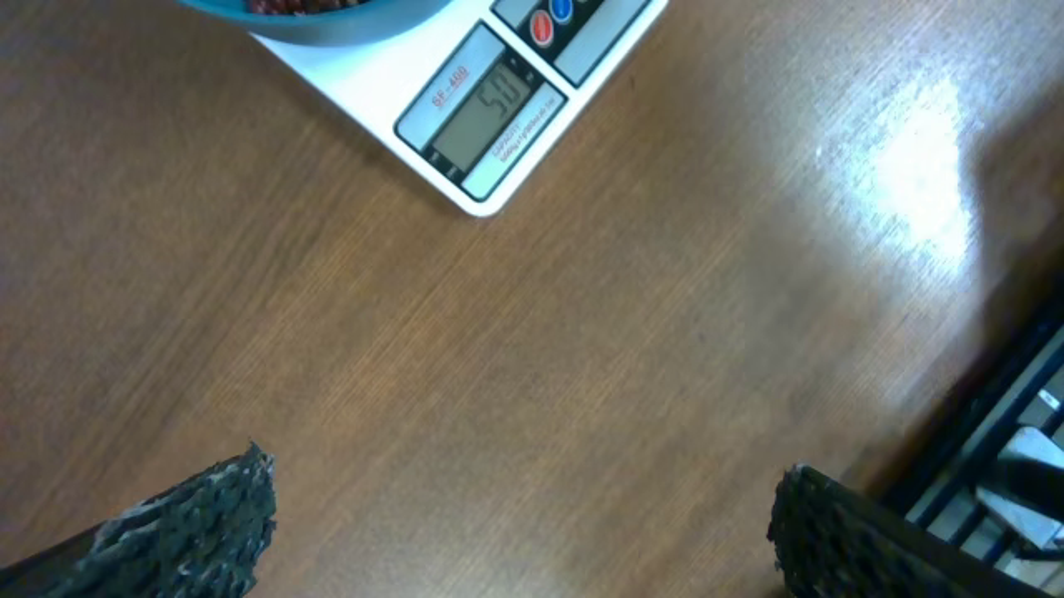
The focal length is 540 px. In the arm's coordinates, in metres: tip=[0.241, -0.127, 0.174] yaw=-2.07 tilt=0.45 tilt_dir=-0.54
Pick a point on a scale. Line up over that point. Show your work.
Scale: at (467, 88)
Where the gripper would land: (524, 361)
Error right in the picture ≈ -0.028 m
Error up in the picture ≈ 0.133 m
Picture right, in the arm's axes = (cos(yaw), sin(yaw)) = (cos(-2.07), sin(-2.07)) = (-0.479, -0.878)
Picture up, in the arm's axes = (-sin(yaw), cos(yaw)) = (0.878, -0.479)
Move = error right · picture right + error up · picture up = -0.028 · (-0.479, -0.878) + 0.133 · (0.878, -0.479) = (0.130, -0.039) m
Target = tip + move = (0.241, -0.127) + (0.130, -0.039) = (0.371, -0.166) m
Distance to move = √(0.130² + (-0.039)²) = 0.136 m
Lined up to begin with (within 0.02 m)? 0.136 ≥ 0.02, so no
